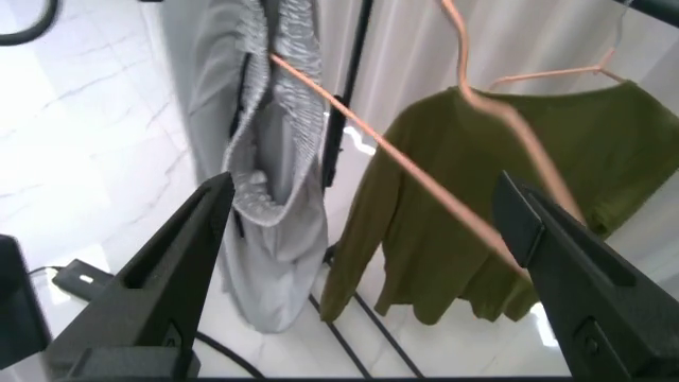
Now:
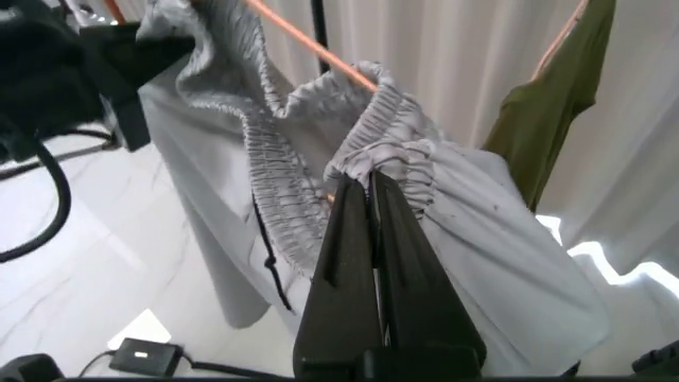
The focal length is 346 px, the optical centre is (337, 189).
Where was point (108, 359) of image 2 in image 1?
[53, 273]
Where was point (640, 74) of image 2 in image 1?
hidden
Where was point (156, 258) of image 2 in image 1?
[130, 194]
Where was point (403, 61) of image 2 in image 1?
[422, 91]
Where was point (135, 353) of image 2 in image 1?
[80, 276]
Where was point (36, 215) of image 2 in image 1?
[23, 115]
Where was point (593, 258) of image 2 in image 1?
[531, 324]
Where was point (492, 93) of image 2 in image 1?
hidden
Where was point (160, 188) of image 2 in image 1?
[155, 130]
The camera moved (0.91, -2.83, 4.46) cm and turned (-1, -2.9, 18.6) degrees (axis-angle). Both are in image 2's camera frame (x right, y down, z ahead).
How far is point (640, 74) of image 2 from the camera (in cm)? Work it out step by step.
In image 1: hidden, so can't triangulate
Estimated depth: about 85.2 cm
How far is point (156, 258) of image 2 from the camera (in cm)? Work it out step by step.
In image 1: (130, 194)
Lens distortion: small
Corrected for the turn = (130, 194) rotated by (1, 2.9, -18.6) degrees = (164, 249)
Parallax in y = 249 - 258 = -9 px, too small to triangulate
Estimated depth: about 141.0 cm
